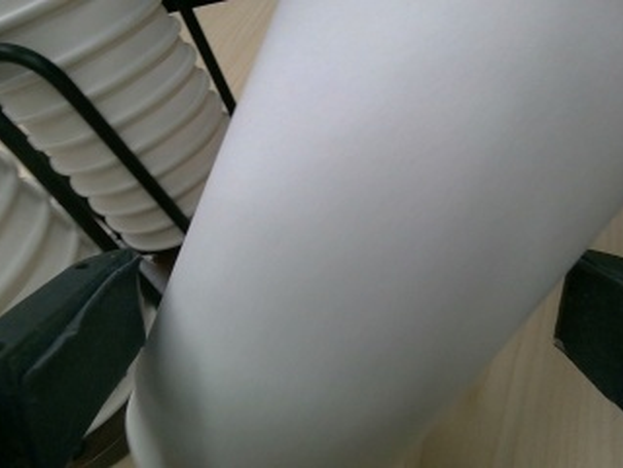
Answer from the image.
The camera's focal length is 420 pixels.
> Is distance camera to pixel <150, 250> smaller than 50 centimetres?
yes
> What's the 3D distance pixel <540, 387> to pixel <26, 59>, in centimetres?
20.5 centimetres
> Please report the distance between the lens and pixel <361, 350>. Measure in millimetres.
64 millimetres
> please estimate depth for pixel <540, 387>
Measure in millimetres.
143 millimetres
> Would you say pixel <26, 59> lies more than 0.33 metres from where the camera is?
no
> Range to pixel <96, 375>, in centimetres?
6.7 centimetres
